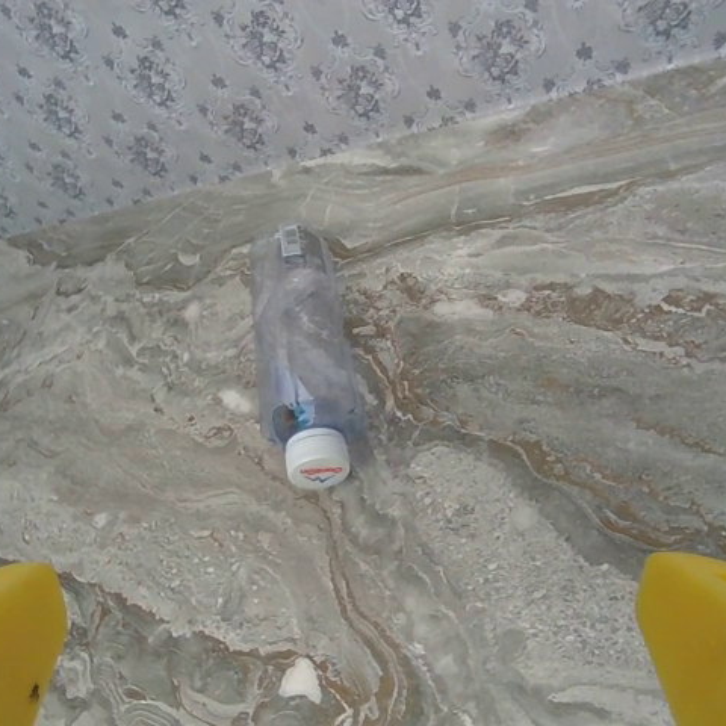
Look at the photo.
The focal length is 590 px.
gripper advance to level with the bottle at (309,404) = 20.2 cm.
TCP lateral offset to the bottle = Left 1.8 cm.
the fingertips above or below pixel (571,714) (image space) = Above.
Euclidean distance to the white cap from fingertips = 19.5 cm.
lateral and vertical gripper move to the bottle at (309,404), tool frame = Left 1.8 cm, down 7.9 cm.
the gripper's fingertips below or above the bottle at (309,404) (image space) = Below.
